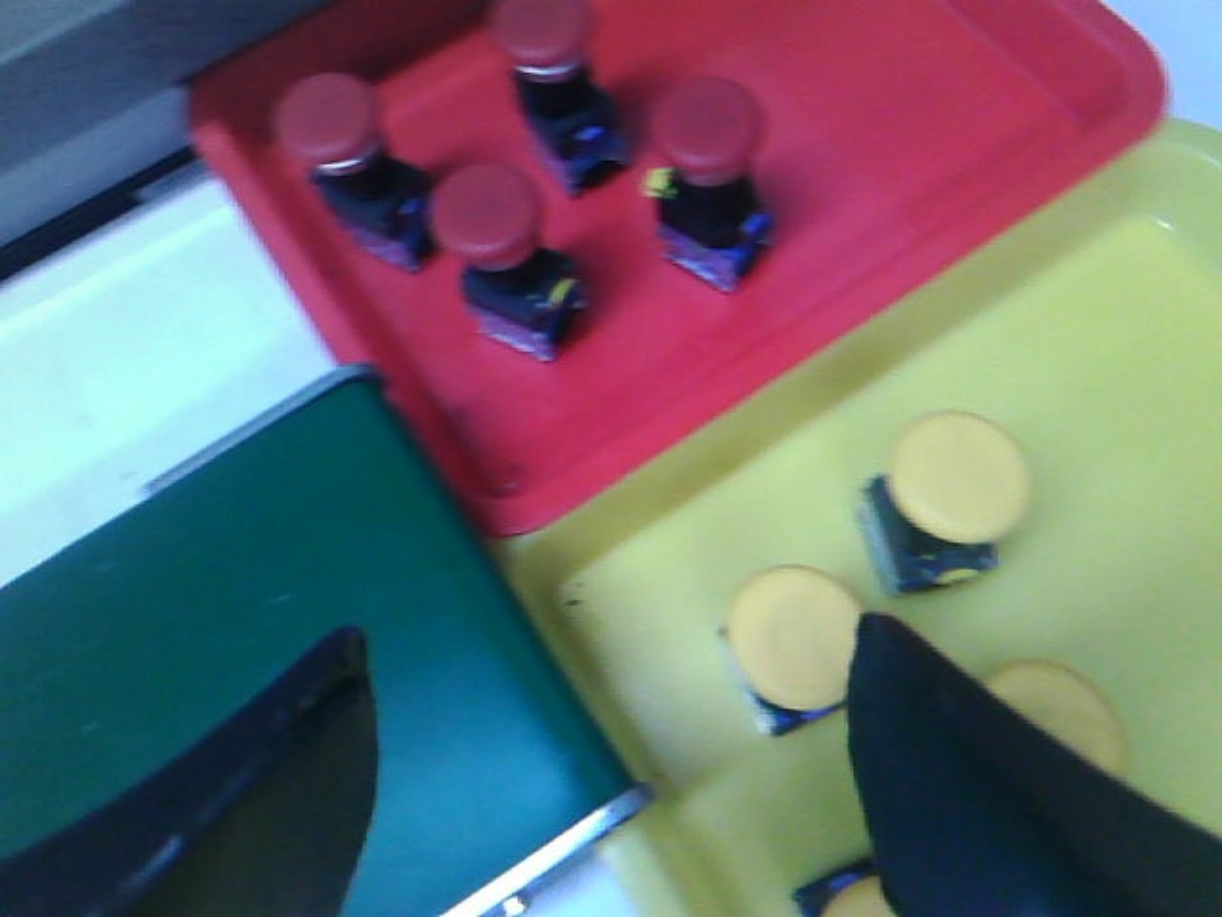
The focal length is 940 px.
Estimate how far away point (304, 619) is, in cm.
27.3
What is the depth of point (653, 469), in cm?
32.3
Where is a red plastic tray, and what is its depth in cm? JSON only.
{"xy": [930, 119], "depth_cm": 39.8}
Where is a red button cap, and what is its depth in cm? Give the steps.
Location: (711, 119)
Opposite edges: (686, 178), (727, 81)
Size in the image = √((727 - 686)² + (178 - 81)²) = 105 px
Real size ≈ 3.7 cm
Distance = focal length × real size / size in the image = 940 × 3.7 / 105 = 33.1 cm
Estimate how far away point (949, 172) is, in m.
0.386
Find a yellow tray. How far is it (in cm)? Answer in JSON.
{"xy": [1075, 333], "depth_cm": 35.4}
